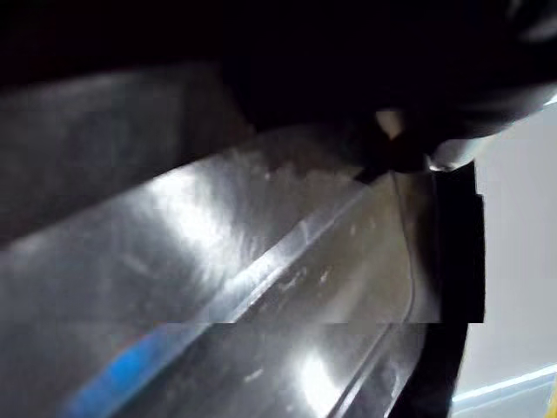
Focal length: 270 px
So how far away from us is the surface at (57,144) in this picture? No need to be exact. about 56 mm
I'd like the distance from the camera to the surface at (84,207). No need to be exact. about 60 mm
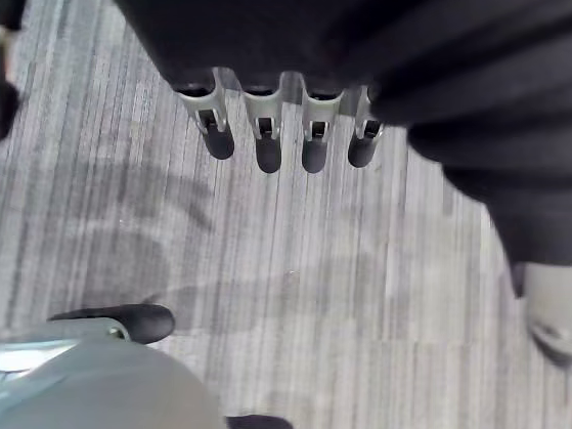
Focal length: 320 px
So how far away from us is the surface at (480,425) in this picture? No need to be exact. about 702 mm
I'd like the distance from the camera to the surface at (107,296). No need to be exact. about 578 mm
